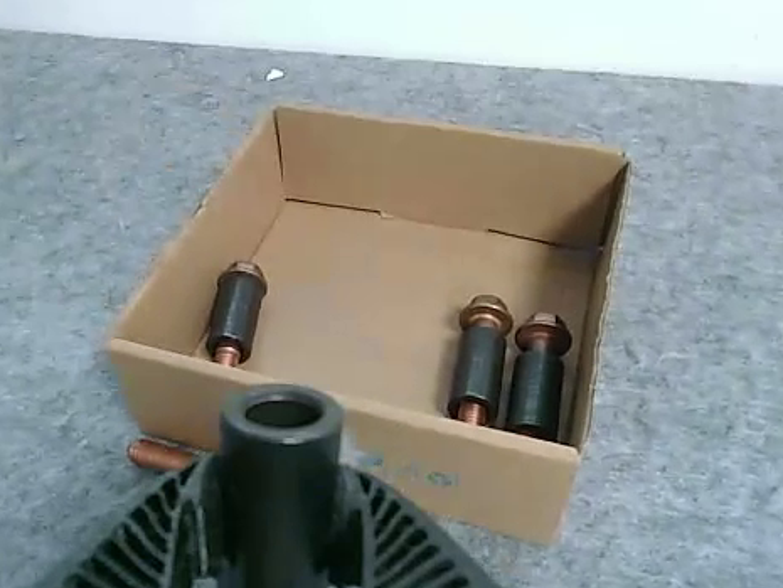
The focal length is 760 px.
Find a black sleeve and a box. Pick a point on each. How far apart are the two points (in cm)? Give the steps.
Black sleeve: at (278, 497), depth ≈ 10.8 cm
Box: at (468, 481), depth ≈ 23.4 cm
Gap across the image ≈ 5.6 cm
Depth gap = 23.4 − 10.8 = 12.6 cm
Straight-line distance = √(gap across the image² + depth gap²) = √(5.6² + 12.6²) = 13.8 cm
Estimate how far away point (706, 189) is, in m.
0.36
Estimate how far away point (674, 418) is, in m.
0.28
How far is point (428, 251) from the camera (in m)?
0.34
